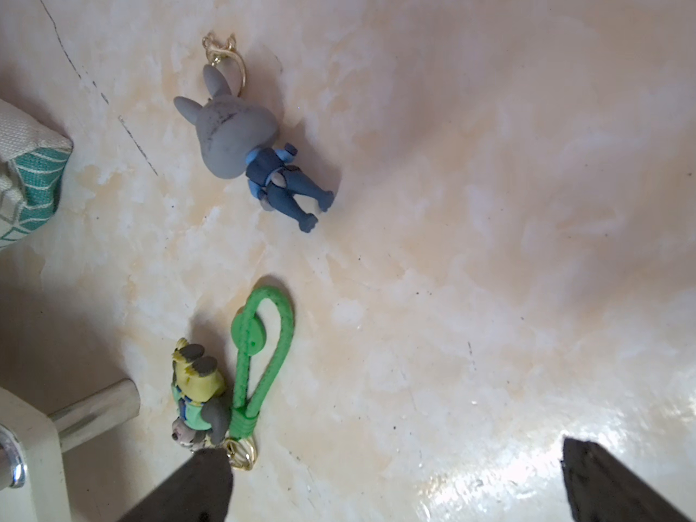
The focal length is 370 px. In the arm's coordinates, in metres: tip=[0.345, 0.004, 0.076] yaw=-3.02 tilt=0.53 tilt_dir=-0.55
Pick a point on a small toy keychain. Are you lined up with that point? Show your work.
Small toy keychain: at (237, 127)
Going straight down, the gripper lands at: (461, 374)
Gap right in the picture ≈ -0.087 m
Gap up in the picture ≈ 0.094 m
Picture right, in the arm's axes = (cos(yaw), sin(yaw)) = (cos(-3.02), sin(-3.02)) = (-0.993, -0.121)
Picture up, in the arm's axes = (-sin(yaw), cos(yaw)) = (0.121, -0.993)
Move = gap right × picture right + gap up × picture up = -0.087 × (-0.993, -0.121) + 0.094 × (0.121, -0.993) = (0.098, -0.083) m
Goal = tip + move = (0.345, 0.004) + (0.098, -0.083) = (0.443, -0.079) m
Distance to move = √(0.098² + (-0.083)²) = 0.128 m
Lined up (within 0.02 m)? 0.128 ≥ 0.02, so no
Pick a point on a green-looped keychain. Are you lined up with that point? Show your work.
Green-looped keychain: at (247, 330)
Going straight down, the gripper lands at: (461, 374)
Gap right in the picture ≈ -0.115 m
Gap up in the picture ≈ 0.004 m
Picture right, in the arm's axes = (cos(yaw), sin(yaw)) = (cos(-3.02), sin(-3.02)) = (-0.993, -0.121)
Picture up, in the arm's axes = (-sin(yaw), cos(yaw)) = (0.121, -0.993)
Move = gap right × picture right + gap up × picture up = -0.115 × (-0.993, -0.121) + 0.004 × (0.121, -0.993) = (0.115, 0.010) m
Goal = tip + move = (0.345, 0.004) + (0.115, 0.010) = (0.460, 0.014) m
Distance to move = √(0.115² + 0.010²) = 0.115 m
Lined up (within 0.02 m)? 0.115 ≥ 0.02, so no
